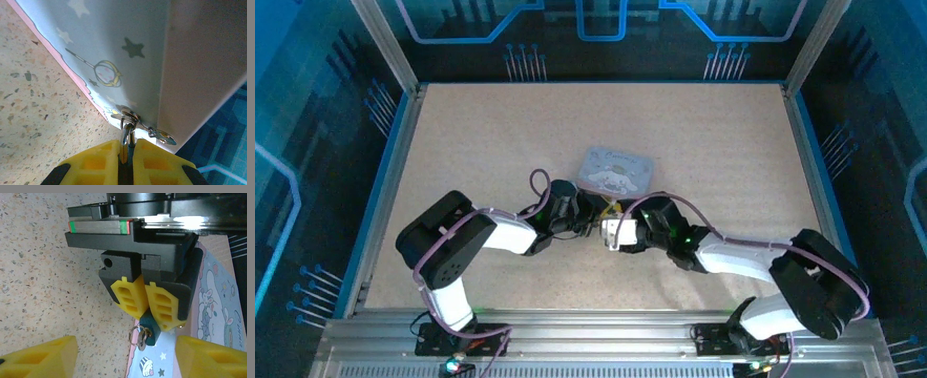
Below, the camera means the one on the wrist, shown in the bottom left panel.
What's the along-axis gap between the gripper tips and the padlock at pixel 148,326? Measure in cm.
2.2cm
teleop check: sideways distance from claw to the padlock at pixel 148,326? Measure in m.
right: 0.017m
